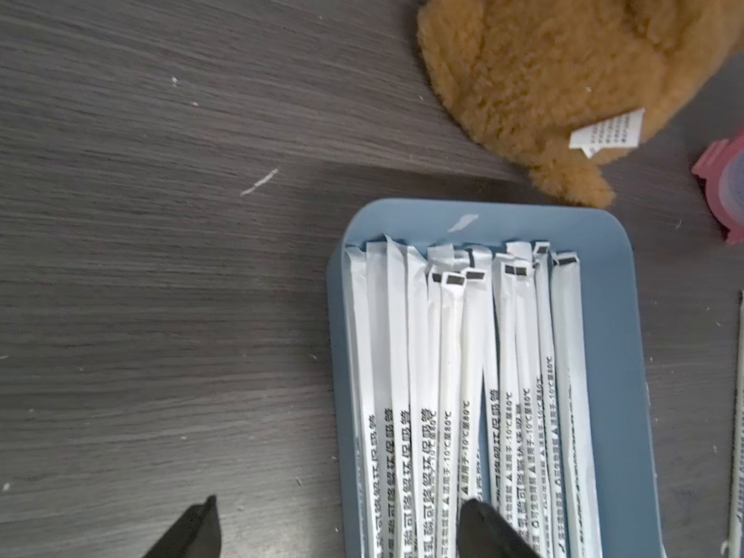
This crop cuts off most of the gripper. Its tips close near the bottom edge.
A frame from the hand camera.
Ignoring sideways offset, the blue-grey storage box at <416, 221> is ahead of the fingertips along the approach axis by 12 cm.
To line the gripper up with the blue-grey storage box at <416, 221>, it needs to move 4 cm to the right.
